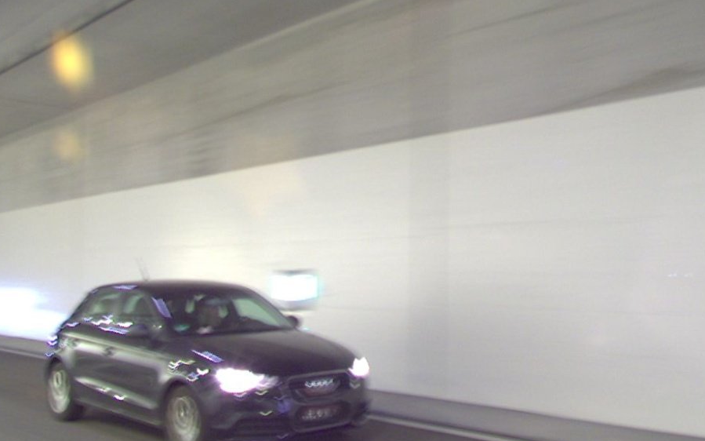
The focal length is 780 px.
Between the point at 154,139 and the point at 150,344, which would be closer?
the point at 150,344

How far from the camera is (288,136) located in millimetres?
11173

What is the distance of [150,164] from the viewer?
46.5 ft

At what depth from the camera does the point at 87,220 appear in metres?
16.1

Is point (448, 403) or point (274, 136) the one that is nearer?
point (448, 403)

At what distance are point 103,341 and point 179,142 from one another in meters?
6.67

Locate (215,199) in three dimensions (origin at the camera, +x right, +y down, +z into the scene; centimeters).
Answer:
(-218, -32, 1252)

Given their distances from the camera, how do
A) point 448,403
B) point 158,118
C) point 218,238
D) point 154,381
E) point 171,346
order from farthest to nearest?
point 158,118 > point 218,238 > point 448,403 > point 171,346 > point 154,381

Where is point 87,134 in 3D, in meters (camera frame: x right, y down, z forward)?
(-5.43, -1.70, 16.30)

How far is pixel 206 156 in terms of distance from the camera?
42.1 feet

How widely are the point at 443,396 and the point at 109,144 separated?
9.50 meters

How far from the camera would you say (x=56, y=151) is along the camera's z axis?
686 inches

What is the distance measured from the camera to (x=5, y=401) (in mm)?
10747

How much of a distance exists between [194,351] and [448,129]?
376cm

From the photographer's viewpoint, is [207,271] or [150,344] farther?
[207,271]

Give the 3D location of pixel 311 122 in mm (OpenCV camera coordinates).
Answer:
(-560, -1294, 10807)

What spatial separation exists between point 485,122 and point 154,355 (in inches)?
166

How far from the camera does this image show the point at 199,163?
13.0 meters

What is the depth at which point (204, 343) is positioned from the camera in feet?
24.5

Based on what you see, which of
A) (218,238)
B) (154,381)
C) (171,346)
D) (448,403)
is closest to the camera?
(154,381)

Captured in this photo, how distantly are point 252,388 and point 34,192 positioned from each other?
13.4 m

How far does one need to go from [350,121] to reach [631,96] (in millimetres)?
3920

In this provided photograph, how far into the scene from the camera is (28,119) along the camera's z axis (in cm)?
1650
